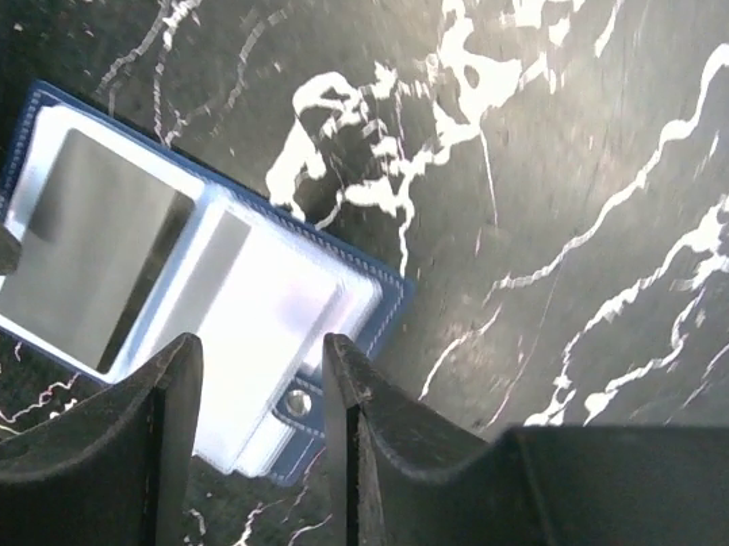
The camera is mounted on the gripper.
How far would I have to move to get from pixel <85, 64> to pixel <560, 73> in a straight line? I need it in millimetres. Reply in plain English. About 164mm, straight-line.
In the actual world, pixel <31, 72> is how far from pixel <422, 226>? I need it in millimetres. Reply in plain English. About 156mm.
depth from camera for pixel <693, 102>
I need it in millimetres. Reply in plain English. Around 197mm.
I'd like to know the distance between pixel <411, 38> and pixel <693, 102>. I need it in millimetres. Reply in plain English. It's about 90mm.
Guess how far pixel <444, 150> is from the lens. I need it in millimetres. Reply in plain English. Somewhere near 205mm.
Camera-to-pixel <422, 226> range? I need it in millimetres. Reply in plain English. Its depth is about 213mm.
